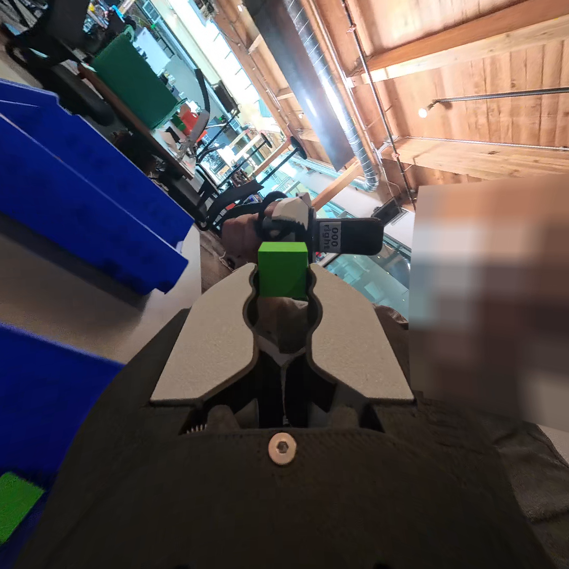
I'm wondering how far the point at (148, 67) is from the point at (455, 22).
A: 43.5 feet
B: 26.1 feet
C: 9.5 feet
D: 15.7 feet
C

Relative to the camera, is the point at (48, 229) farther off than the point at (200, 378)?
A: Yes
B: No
A

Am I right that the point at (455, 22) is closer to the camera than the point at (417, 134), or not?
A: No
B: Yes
B

